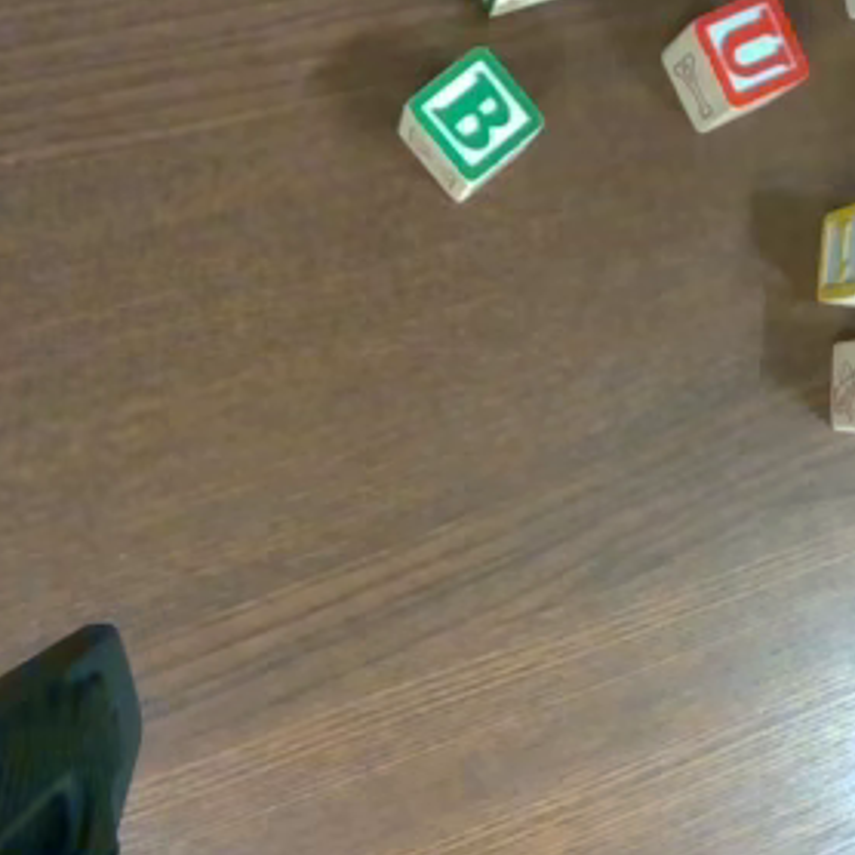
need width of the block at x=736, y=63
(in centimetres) 4.0 centimetres
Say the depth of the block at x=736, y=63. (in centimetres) 30.5 centimetres
